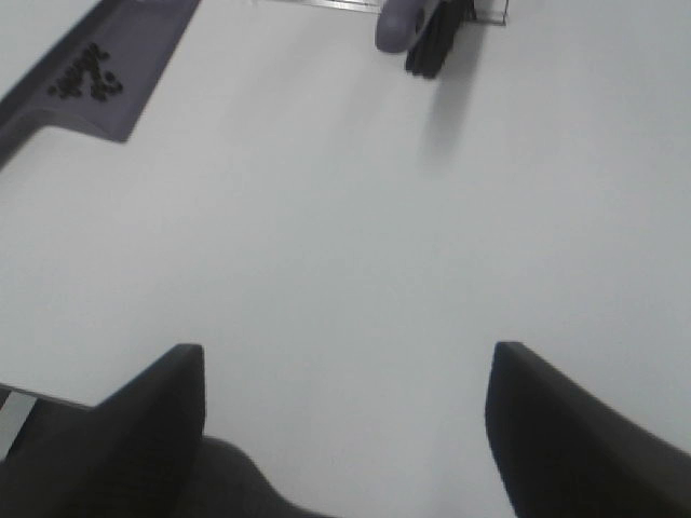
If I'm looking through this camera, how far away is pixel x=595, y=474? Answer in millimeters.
about 76 mm
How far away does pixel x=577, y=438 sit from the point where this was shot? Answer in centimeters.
about 8.2 cm
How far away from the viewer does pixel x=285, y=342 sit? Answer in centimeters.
about 37.1 cm
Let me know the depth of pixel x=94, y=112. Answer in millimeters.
about 503 mm
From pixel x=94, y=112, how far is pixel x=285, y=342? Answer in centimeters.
about 29.8 cm
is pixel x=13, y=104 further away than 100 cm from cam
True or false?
false
